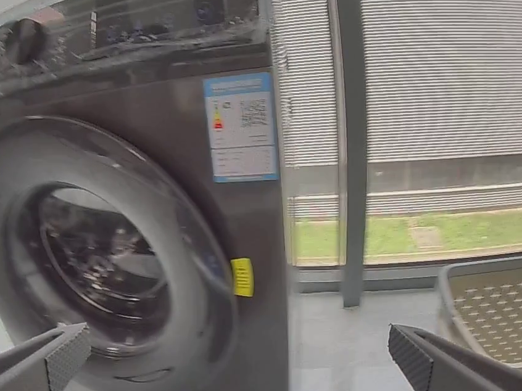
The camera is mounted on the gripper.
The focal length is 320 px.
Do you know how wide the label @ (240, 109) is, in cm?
roughly 6.7 cm

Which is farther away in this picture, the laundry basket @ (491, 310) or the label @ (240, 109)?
the laundry basket

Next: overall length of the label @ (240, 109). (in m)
roughly 0.107 m

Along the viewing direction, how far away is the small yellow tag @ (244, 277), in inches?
roughly 14.5 in

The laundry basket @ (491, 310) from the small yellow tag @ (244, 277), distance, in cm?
roughly 54.2 cm

